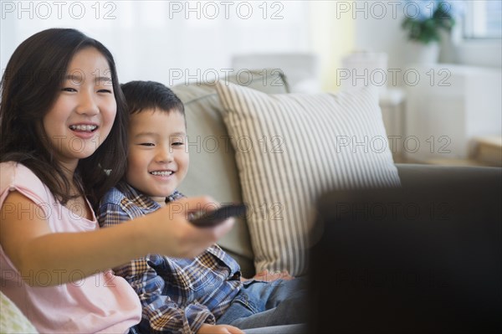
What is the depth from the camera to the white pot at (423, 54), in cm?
446.9
